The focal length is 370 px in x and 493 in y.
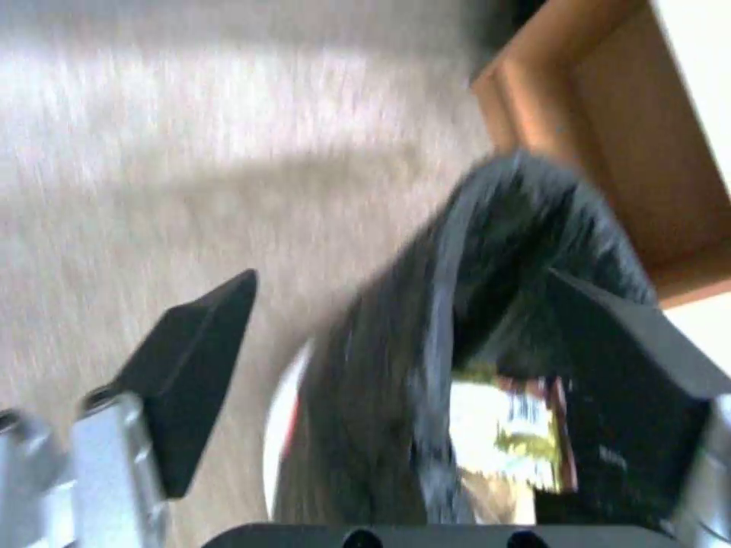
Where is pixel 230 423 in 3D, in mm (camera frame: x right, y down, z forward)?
(-127, 100, 341)

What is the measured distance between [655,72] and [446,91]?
401mm

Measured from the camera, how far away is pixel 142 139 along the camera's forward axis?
1.165 feet

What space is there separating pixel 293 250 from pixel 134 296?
158 mm

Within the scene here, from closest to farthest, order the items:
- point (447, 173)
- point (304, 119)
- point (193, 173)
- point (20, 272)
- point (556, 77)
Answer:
point (20, 272) → point (193, 173) → point (304, 119) → point (447, 173) → point (556, 77)

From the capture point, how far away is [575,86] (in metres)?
0.79

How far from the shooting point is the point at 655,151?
0.72 metres

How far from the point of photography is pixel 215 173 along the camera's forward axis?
38.9 centimetres

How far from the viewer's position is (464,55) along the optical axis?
720 millimetres

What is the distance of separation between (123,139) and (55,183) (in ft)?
0.20

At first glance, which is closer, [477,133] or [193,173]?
[193,173]

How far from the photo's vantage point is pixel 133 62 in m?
0.37

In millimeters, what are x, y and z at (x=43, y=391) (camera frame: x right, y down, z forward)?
(-241, 64, 275)

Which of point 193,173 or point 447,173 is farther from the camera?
point 447,173

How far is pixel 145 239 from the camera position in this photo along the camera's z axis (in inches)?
13.25

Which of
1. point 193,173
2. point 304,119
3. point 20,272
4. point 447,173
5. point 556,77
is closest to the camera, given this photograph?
point 20,272

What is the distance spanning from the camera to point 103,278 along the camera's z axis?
0.31 m

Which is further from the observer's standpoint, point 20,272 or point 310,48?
point 310,48

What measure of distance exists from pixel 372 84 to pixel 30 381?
471mm

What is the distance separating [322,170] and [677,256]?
2.325 feet

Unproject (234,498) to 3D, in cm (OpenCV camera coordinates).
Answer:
(-11.8, 14.7, 32.9)

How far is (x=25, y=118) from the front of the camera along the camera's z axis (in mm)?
307

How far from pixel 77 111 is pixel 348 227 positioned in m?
0.28
